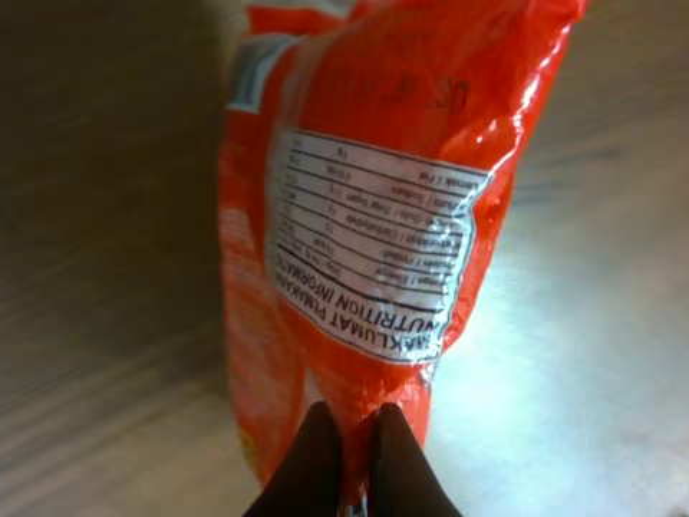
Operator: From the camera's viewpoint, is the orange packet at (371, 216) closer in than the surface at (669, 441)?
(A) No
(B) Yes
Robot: (B)
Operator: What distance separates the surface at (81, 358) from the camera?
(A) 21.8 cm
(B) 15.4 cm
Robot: (B)
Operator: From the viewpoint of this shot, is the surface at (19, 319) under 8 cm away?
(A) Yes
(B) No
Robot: (B)
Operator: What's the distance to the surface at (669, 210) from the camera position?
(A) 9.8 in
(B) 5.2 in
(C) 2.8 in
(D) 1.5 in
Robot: (A)
